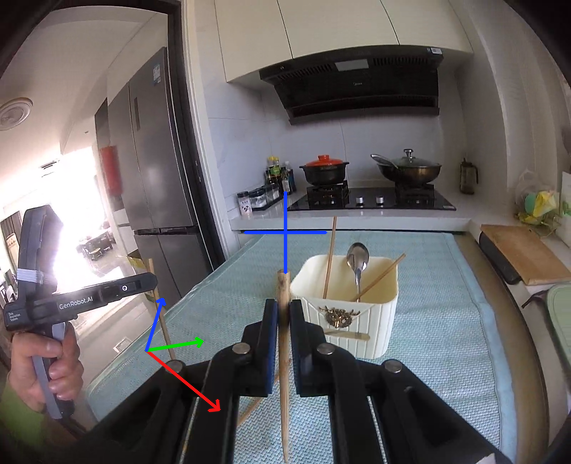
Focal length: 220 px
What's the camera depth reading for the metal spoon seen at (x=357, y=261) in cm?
36.7
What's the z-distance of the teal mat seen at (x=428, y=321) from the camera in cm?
33.4
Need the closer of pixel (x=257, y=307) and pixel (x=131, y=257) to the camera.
pixel (x=257, y=307)
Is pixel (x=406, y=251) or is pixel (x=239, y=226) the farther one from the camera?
pixel (x=239, y=226)
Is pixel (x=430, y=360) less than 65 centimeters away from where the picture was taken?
Yes.
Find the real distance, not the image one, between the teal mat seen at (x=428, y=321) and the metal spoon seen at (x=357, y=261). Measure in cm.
19.4
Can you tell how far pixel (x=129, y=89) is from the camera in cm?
85.6
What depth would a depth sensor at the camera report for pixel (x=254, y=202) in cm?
105.4
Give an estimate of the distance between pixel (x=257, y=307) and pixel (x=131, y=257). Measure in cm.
177.7
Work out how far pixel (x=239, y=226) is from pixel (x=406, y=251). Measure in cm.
71.2
